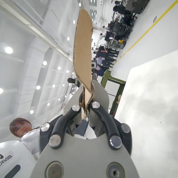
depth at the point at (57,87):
571 centimetres.
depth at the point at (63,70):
578 centimetres.
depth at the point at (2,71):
275 centimetres.
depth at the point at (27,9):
241 centimetres.
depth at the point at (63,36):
431 centimetres.
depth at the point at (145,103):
36 centimetres.
